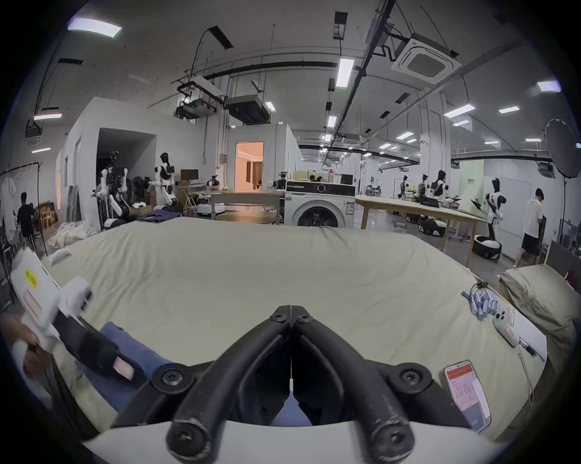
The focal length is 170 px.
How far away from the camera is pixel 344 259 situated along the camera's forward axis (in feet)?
1.895

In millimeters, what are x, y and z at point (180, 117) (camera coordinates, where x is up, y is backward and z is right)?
(4061, -4351, -3861)

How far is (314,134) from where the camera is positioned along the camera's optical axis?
7867 mm

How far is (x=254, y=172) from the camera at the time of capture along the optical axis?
6926 mm

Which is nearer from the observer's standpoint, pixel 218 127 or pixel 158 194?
pixel 158 194

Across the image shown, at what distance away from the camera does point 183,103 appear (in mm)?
3799

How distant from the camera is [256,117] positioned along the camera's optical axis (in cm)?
504.9

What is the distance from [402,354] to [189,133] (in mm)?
6921

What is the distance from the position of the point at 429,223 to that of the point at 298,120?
7.738 m

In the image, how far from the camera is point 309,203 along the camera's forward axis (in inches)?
54.82

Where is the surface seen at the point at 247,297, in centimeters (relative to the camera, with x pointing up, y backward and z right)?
(-14.9, -36.7, -9.7)

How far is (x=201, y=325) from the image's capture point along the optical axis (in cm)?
26.5

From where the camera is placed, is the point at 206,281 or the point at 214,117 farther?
the point at 214,117

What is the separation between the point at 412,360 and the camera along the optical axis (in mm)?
187

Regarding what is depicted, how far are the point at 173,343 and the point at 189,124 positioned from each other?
6.813 metres

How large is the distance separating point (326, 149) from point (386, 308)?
841.6 cm

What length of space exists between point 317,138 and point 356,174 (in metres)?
2.769

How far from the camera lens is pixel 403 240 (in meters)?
0.824

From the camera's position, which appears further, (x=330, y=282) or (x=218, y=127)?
(x=218, y=127)

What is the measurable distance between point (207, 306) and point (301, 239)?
20.49 inches

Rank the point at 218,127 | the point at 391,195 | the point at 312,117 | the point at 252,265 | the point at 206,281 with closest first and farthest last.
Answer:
1. the point at 206,281
2. the point at 252,265
3. the point at 218,127
4. the point at 391,195
5. the point at 312,117

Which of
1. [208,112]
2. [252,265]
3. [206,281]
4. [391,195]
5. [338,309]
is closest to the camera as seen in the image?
[338,309]

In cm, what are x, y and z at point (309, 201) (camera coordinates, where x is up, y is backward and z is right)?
(24.9, -138.5, 15.3)
